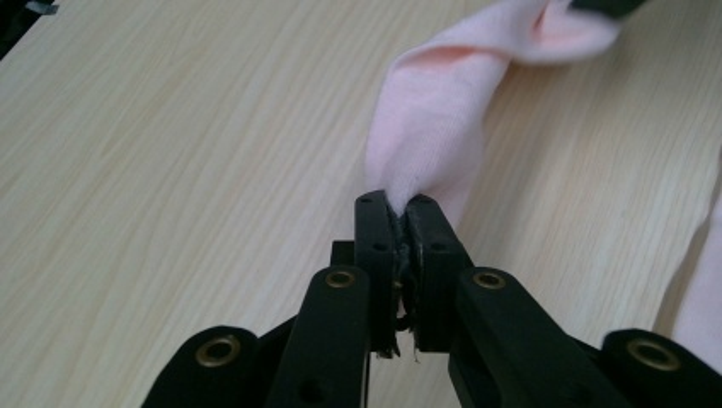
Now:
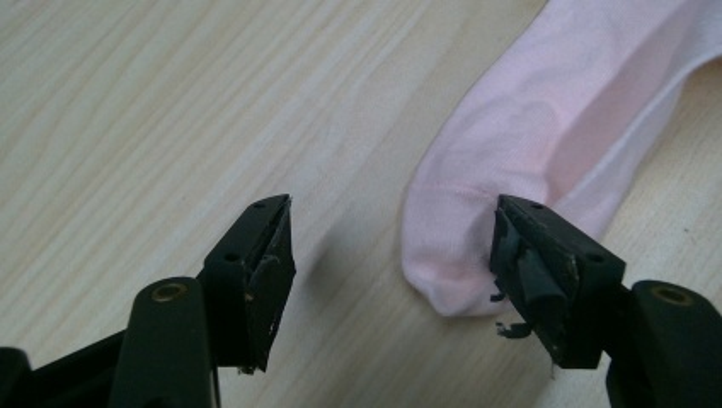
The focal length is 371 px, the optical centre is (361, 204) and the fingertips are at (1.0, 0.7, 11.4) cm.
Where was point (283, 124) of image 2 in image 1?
[320, 200]
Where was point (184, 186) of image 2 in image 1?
[257, 260]
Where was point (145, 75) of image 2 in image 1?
[209, 184]
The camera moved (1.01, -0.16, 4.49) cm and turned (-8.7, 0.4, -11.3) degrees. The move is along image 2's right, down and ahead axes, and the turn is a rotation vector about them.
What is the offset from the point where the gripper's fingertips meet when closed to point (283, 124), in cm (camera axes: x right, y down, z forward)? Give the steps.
In image 1: (320, 200)
Lens distortion: small
Without the rotation = (320, 200) rotated by (8.7, -0.4, 11.3) degrees = (324, 135)
Disparity in x = 324 - 283 = 41 px
Pixels from centre = 324 - 361 = -37 px
Depth = (focal length * move right - pixels from centre * move ahead) / disparity = (371 * 1.01 - (-37) * 4.49) / 41 = (374.71 - (-166.13)) / 41 = 540.84 / 41 = 13.2 cm
Right of the camera = (x - centre x) * depth / focal length = (283 - 361) * 13.2 / 371 = -2.8 cm
Down from the camera = (y - centre y) * depth / focal length = (124 - 204) * 13.2 / 371 = -2.8 cm
Offset = (right, down, depth) - fingertips = (-2.8, -2.8, 13.2) - (1.0, 0.7, 11.4) = (-3.8, -3.5, 1.8) cm
Is that point where the fingertips would close? no
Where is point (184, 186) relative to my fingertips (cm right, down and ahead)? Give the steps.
In image 1: (257, 260)
Lens distortion: small
Without the rotation = (257, 260) rotated by (8.7, -0.4, 11.3) degrees = (252, 182)
Disparity in x = 252 - 184 = 68 px
Pixels from centre = 252 - 361 = -109 px
Depth = (focal length * move right - pixels from centre * move ahead) / disparity = (371 * 1.01 - (-109) * 4.49) / 68 = (374.71 - (-489.41)) / 68 = 864.12 / 68 = 12.7 cm
Right of the camera = (x - centre x) * depth / focal length = (184 - 361) * 12.7 / 371 = -6.1 cm
Down from the camera = (y - centre y) * depth / focal length = (186 - 204) * 12.7 / 371 = -0.6 cm
Offset = (right, down, depth) - fingertips = (-6.1, -0.6, 12.7) - (1.0, 0.7, 11.4) = (-7.1, -1.3, 1.3) cm
Is that point where the fingertips would close? no
